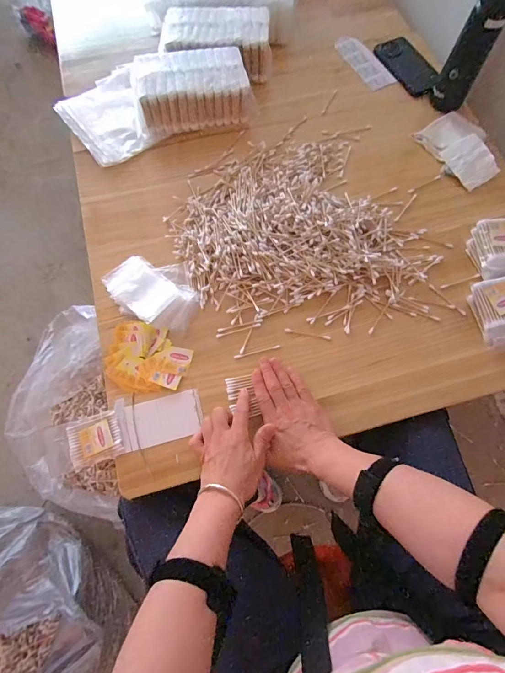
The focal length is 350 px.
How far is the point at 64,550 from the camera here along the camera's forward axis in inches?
29.21

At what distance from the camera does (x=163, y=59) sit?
60.8 centimetres

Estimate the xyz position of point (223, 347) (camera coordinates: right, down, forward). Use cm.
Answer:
(-4.2, 1.6, 51.1)

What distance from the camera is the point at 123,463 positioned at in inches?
18.03

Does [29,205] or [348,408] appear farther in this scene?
[29,205]

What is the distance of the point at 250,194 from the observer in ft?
1.888

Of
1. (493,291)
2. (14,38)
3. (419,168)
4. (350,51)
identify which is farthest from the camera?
(14,38)

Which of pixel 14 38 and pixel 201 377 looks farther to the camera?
pixel 14 38

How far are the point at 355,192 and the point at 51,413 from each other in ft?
2.700

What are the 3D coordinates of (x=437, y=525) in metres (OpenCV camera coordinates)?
(0.159, 0.162, 0.300)

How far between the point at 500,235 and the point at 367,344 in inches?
9.47

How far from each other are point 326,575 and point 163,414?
316mm

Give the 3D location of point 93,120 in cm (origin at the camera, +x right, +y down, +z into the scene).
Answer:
(-28.9, -39.4, 63.7)

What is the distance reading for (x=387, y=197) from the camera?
58.3 cm

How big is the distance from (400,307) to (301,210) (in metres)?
0.209

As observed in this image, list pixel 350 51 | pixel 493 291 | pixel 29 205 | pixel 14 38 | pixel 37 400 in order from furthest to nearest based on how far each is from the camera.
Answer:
pixel 14 38 → pixel 29 205 → pixel 37 400 → pixel 350 51 → pixel 493 291

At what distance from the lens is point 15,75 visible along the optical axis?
1.362m

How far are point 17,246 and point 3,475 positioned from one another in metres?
0.679

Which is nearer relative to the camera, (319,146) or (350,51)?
(319,146)

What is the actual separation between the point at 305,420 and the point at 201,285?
25.1 cm

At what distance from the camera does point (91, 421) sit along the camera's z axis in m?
0.475

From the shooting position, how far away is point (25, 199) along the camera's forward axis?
1149 millimetres

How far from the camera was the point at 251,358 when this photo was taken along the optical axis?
50.3 cm
